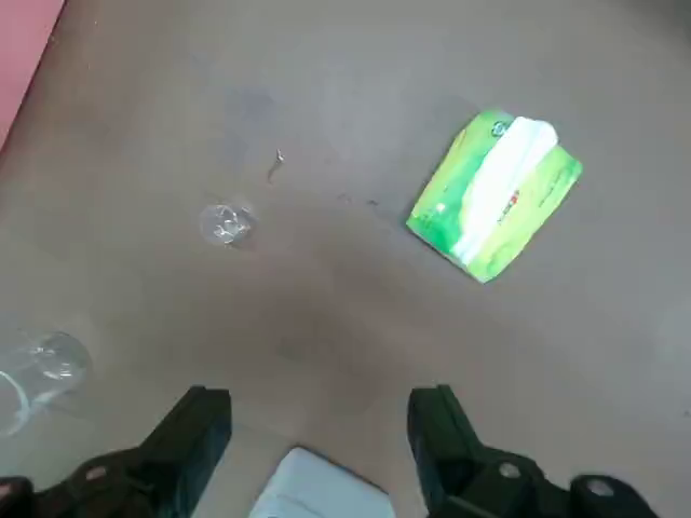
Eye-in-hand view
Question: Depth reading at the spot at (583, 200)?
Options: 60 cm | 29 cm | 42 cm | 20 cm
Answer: 42 cm

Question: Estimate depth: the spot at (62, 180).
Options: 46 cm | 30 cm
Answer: 46 cm

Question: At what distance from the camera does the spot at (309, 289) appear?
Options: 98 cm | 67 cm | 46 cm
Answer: 46 cm

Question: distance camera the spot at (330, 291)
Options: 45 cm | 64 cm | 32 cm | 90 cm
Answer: 45 cm

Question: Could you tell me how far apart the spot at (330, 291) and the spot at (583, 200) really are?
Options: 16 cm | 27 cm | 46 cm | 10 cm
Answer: 27 cm

